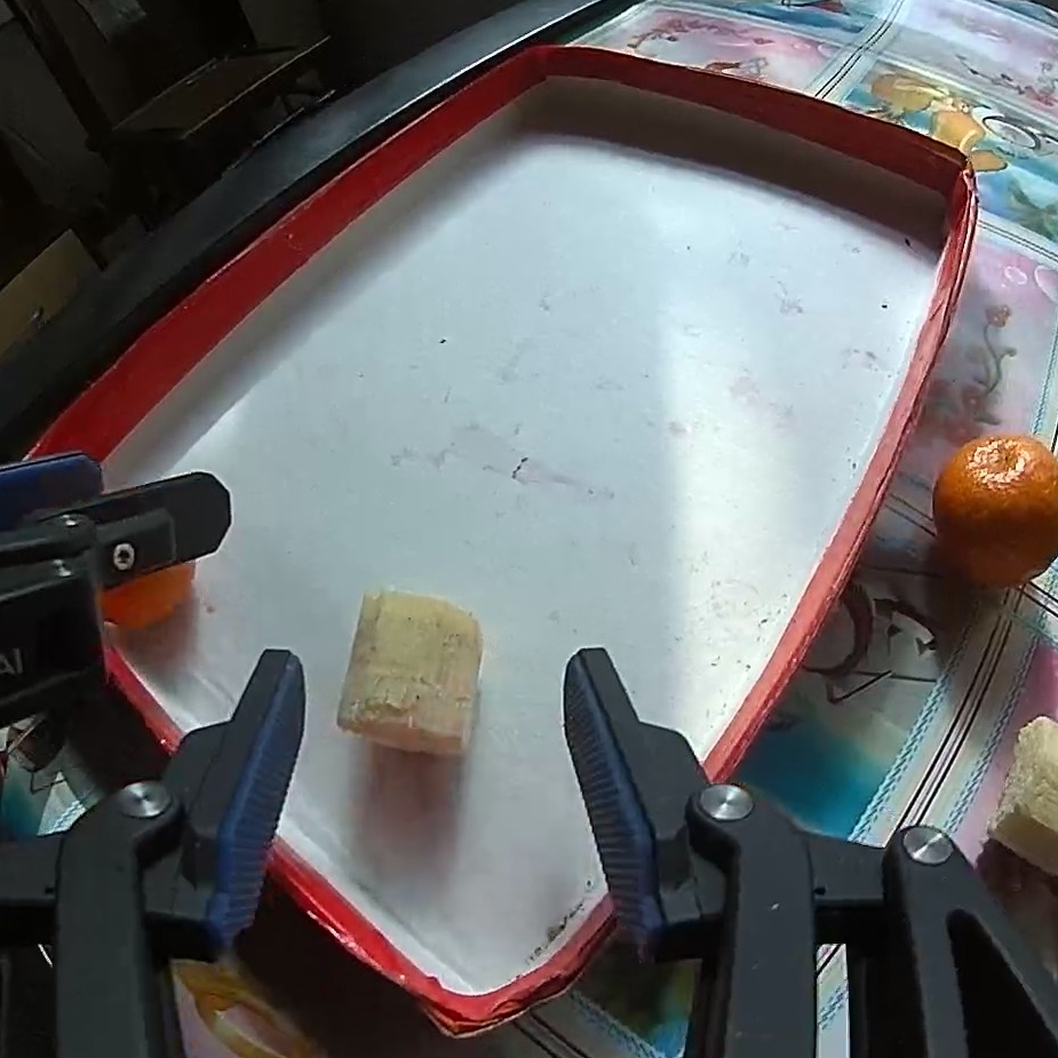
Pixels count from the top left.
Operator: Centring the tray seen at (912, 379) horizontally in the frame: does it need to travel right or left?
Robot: left
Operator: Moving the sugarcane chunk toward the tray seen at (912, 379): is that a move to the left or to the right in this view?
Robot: right
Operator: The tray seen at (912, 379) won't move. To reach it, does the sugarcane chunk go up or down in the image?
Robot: up
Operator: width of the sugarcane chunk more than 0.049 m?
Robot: no
